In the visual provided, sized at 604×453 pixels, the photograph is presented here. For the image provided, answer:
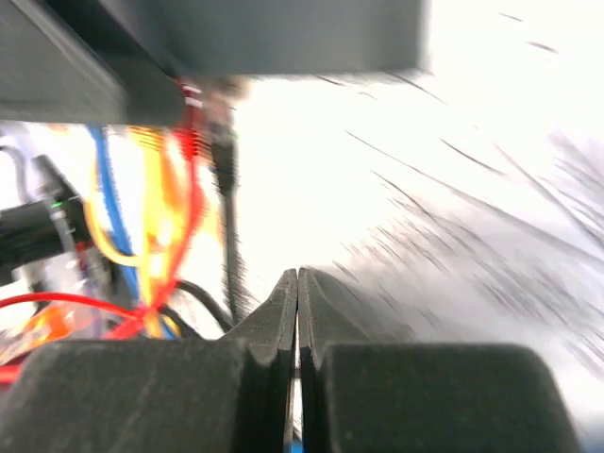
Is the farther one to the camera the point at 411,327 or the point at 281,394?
the point at 411,327

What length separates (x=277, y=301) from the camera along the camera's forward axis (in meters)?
0.106

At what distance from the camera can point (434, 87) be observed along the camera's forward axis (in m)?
0.092

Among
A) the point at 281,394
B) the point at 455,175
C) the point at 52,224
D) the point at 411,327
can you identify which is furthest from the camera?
the point at 52,224

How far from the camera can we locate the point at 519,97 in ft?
0.263

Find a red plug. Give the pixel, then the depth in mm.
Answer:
(193, 142), 162 mm

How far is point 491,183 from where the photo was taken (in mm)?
90

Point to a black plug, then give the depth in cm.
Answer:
(224, 156), 16.4 cm

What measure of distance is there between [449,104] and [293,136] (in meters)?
0.057

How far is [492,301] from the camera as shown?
99 millimetres

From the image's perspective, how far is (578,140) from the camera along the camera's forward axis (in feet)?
0.247

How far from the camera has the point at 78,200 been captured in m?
0.391

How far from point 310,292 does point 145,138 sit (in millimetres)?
116

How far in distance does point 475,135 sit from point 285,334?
2.57 inches

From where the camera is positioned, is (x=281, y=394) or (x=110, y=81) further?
(x=110, y=81)

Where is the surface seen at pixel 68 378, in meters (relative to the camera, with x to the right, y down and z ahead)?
(-0.020, 0.013, 0.032)

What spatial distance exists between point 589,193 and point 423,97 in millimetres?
43

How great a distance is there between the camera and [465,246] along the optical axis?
100mm

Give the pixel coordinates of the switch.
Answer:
[237,39]

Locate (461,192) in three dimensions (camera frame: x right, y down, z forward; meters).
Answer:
(0.041, -0.010, 0.096)
